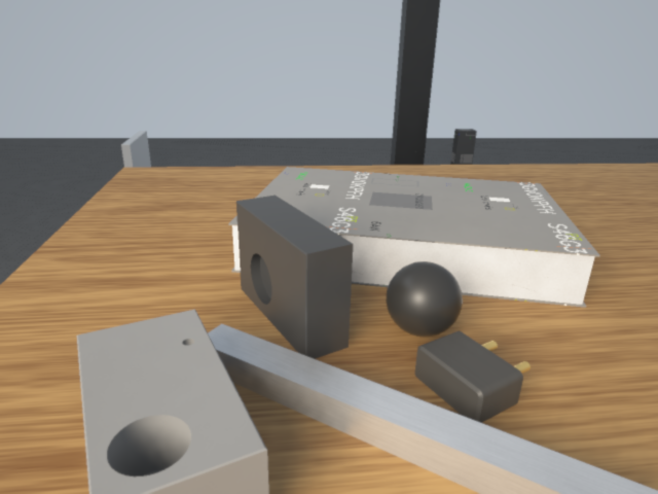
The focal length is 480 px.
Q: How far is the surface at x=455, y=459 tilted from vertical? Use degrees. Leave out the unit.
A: 0
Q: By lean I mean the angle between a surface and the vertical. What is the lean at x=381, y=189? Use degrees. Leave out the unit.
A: 90
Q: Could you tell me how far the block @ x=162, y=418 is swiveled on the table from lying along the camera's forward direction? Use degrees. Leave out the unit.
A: 28
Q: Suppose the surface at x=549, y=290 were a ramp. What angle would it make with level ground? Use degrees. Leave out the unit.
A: 90
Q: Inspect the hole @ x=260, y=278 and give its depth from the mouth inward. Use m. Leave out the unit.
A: 0.006
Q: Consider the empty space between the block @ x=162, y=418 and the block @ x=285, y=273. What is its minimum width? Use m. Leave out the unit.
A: 0.048
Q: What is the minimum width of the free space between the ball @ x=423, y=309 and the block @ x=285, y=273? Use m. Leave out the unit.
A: 0.023
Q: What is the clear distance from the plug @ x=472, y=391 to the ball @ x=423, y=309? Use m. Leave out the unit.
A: 0.008
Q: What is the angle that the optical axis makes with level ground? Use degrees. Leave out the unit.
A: 23
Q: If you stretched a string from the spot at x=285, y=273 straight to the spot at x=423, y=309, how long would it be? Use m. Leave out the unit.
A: 0.070
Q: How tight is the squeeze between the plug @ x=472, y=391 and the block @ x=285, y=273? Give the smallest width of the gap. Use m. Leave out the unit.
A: 0.037
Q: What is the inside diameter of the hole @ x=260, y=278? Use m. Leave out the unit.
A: 0.029
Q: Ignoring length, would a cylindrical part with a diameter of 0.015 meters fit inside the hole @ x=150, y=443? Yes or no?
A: Yes
